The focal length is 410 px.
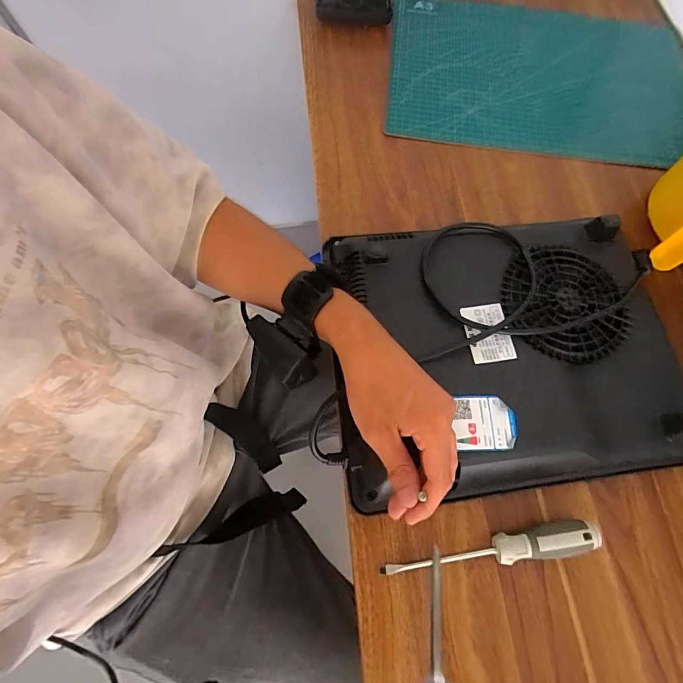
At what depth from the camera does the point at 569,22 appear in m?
0.584

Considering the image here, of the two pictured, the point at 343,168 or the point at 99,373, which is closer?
the point at 99,373

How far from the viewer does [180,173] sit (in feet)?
1.164

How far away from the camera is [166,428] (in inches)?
12.98

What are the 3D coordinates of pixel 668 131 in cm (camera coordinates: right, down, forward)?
(44.8, -28.8, 52.4)

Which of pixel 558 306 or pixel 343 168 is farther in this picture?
pixel 343 168

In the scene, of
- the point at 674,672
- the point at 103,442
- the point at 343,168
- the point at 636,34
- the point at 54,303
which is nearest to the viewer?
the point at 54,303

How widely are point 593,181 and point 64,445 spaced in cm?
59.9

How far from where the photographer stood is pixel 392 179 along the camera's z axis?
492 mm

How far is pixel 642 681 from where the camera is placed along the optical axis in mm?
334

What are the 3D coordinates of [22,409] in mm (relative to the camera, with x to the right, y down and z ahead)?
(-165, 34, 225)

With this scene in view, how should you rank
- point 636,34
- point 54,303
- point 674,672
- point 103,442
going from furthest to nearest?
point 636,34 → point 674,672 → point 103,442 → point 54,303

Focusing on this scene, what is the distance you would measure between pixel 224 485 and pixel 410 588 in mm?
252

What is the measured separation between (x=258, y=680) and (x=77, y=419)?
421mm

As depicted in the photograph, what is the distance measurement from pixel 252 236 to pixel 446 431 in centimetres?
23.2

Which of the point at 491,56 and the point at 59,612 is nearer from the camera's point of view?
the point at 59,612

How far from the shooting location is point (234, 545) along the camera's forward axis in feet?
1.705

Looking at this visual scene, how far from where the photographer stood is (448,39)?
1.909 feet

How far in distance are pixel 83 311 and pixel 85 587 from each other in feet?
0.873

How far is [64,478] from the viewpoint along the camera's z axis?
0.878 ft

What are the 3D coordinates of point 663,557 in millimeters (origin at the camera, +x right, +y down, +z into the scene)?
(292, 194, 369)

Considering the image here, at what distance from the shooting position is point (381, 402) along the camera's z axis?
291mm

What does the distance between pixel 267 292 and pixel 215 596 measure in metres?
0.369
